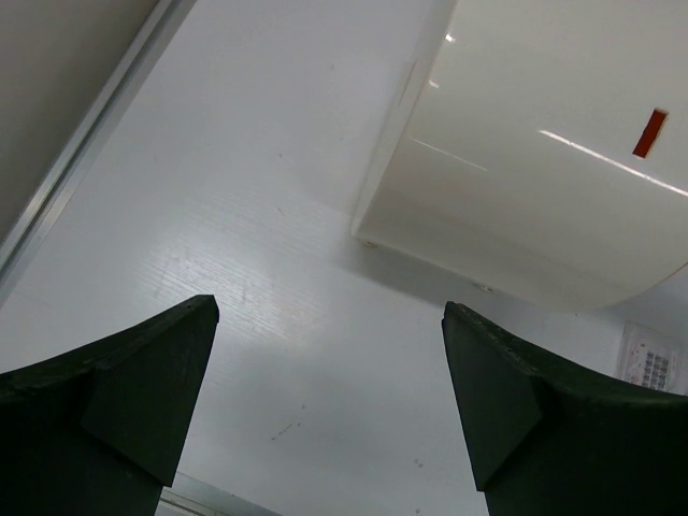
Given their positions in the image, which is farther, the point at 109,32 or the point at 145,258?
the point at 109,32

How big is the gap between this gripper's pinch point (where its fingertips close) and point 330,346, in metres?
0.25

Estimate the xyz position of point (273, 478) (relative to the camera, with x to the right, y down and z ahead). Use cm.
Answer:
(-6.1, 18.7, 36.2)

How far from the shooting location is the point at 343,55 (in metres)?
0.46

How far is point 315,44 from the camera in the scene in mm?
453

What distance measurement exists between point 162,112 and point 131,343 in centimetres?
38.0

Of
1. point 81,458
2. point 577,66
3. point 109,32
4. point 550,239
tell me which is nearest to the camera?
point 81,458

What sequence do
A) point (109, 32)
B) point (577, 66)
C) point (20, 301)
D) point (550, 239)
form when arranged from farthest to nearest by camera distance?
point (109, 32) → point (20, 301) → point (550, 239) → point (577, 66)

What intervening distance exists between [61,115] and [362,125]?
0.29 m

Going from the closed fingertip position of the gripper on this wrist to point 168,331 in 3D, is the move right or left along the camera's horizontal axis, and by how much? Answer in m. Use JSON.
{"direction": "left", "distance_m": 0.039}

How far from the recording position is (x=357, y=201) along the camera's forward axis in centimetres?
42.5

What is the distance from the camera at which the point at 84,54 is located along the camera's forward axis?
40.5cm

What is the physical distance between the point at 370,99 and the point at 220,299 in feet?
0.85

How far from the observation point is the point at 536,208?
21.3cm

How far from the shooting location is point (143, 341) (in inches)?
3.81

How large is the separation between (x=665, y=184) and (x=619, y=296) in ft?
0.23

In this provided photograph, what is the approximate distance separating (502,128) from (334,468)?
1.024 ft

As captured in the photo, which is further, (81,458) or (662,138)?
(662,138)

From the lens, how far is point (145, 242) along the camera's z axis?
38.4 cm

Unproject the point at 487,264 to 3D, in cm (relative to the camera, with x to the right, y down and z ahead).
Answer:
(9.0, 0.2, 26.3)

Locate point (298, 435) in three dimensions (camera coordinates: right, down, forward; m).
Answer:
(-0.040, 0.154, 0.372)

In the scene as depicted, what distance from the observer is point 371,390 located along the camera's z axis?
39.0 centimetres

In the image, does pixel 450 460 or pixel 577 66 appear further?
pixel 450 460

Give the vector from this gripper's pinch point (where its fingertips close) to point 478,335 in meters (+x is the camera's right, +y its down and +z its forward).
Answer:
(0.043, 0.003, -0.036)

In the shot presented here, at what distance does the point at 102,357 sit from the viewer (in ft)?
0.28

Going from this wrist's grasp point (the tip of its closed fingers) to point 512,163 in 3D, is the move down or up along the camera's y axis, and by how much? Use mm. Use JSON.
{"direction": "up", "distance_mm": 64}
